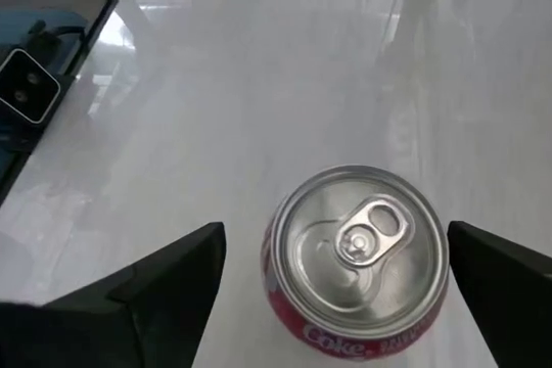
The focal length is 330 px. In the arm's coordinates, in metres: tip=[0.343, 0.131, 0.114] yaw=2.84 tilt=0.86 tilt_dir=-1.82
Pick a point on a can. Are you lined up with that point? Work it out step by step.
Can: at (357, 255)
Spot straight below the gripper: (341, 241)
Offset right in the picture ≈ 0.004 m
Offset up in the picture ≈ -0.007 m
Picture right, in the arm's axes = (cos(yaw), sin(yaw)) = (cos(2.84), sin(2.84)) = (-0.955, 0.297)
Picture up, in the arm's axes = (-sin(yaw), cos(yaw)) = (-0.297, -0.955)
Move = offset right × picture right + offset up × picture up = 0.004 × (-0.955, 0.297) + (-0.007) × (-0.297, -0.955) = (-0.002, 0.008) m
Target = tip + move = (0.343, 0.131) + (-0.002, 0.008) = (0.341, 0.139) m
Length of the move = √((-0.002)² + 0.008²) = 0.008 m
Lined up (within 0.02 m)? 0.008 < 0.02, so yes
